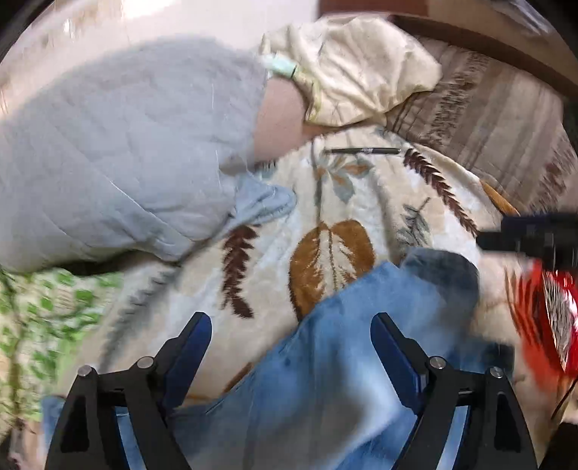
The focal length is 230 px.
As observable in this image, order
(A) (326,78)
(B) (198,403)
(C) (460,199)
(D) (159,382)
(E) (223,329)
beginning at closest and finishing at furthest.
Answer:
(D) (159,382), (B) (198,403), (E) (223,329), (C) (460,199), (A) (326,78)

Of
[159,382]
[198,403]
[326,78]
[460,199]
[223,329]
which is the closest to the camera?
[159,382]

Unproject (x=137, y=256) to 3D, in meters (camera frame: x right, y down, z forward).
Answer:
(-0.235, 0.028, 0.304)

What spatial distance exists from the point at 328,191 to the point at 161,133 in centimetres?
24.7

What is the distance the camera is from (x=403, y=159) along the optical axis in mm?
389

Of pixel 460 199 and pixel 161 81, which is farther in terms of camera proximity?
pixel 460 199

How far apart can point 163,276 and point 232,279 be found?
0.338ft

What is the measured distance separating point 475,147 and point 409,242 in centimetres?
28.2

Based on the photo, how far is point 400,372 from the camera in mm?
71

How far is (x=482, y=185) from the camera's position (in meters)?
0.278

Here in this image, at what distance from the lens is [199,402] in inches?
6.60

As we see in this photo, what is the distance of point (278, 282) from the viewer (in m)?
0.251

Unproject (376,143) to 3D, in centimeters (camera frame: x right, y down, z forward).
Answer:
(18.1, -19.4, 43.8)

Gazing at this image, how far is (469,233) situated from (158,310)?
0.427 metres

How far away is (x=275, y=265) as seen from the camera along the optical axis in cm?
26.5

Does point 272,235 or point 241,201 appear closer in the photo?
point 272,235

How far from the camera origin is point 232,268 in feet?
0.874

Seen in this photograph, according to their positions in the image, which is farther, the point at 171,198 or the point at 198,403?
the point at 171,198

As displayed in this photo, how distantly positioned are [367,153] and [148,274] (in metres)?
0.426

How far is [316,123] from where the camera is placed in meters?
0.455

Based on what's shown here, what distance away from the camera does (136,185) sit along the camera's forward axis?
220 mm

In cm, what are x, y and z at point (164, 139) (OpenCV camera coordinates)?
(-14.9, -11.9, 23.5)

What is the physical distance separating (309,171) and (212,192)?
188 mm
